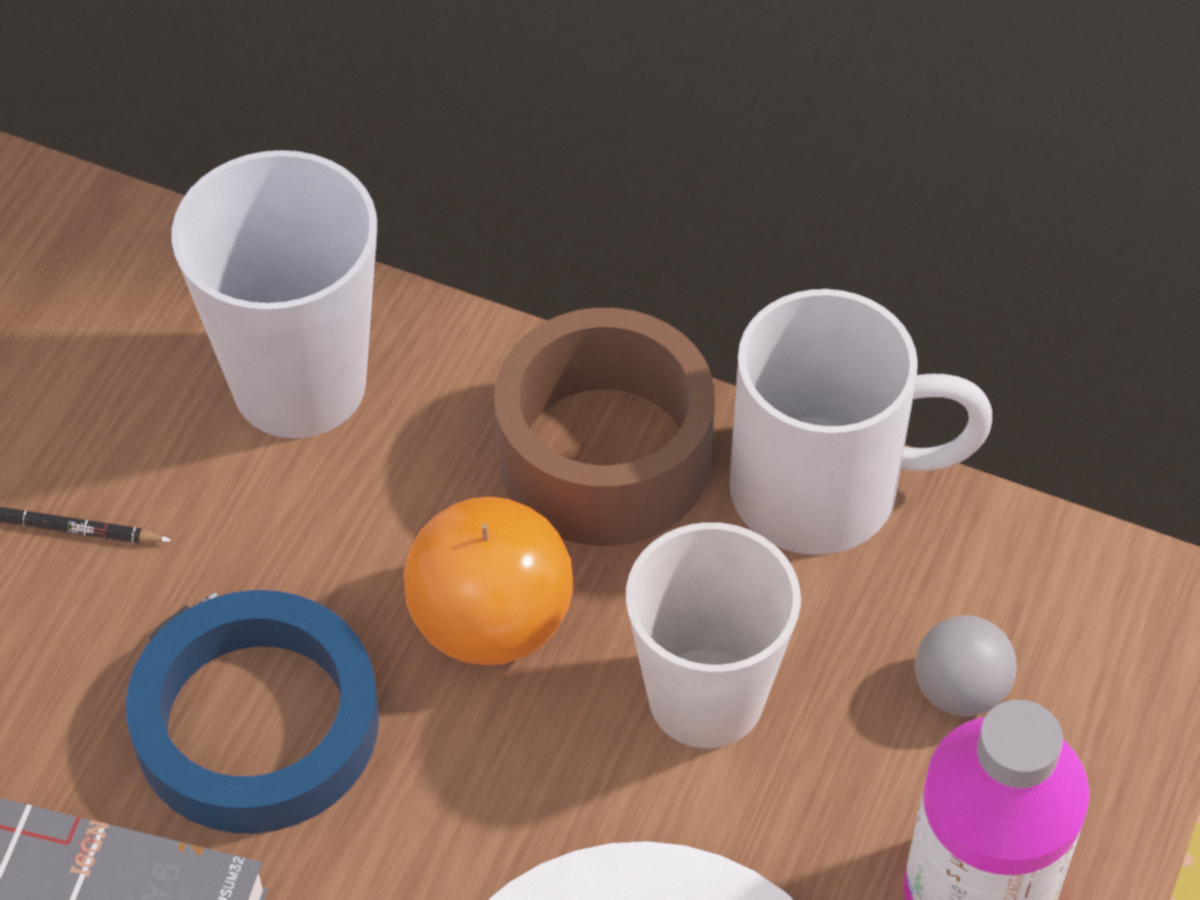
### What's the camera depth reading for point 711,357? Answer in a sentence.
Point 711,357 has a depth from the camera of 164.4 cm.

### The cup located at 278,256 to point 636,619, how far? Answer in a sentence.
The vector from the cup located at 278,256 to point 636,619 has a length of 26.8 cm.

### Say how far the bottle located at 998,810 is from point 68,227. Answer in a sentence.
The distance from the bottle located at 998,810 to point 68,227 is 56.3 cm.

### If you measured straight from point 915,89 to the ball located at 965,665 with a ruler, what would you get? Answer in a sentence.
Measured in 3D, the distance from point 915,89 to the ball located at 965,665 is 40.9 cm.

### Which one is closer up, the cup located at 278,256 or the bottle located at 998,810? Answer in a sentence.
Of the cup located at 278,256 and the bottle located at 998,810, the one in front from the camera's view is the bottle.

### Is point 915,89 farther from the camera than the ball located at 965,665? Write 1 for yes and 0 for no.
1

